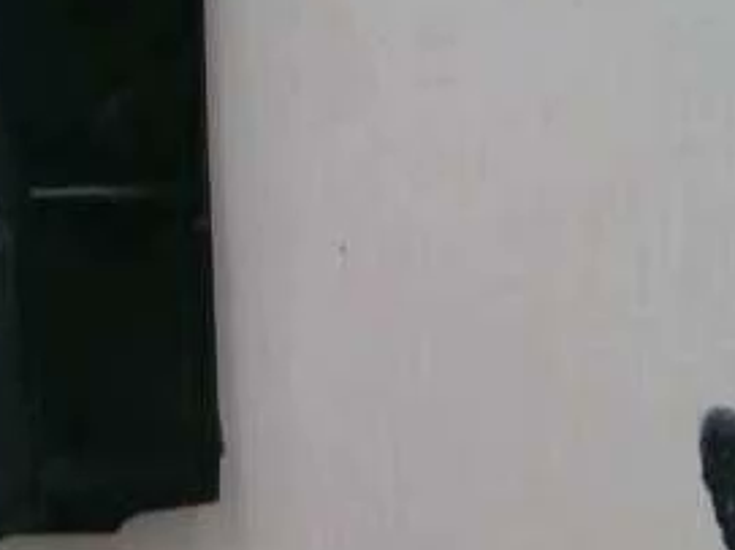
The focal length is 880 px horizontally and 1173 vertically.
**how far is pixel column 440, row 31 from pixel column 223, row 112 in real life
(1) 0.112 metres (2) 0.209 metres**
(1)

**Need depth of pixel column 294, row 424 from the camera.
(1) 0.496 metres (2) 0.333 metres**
(1)

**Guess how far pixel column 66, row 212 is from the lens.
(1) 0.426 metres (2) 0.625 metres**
(1)

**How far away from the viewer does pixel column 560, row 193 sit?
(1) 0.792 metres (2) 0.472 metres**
(2)

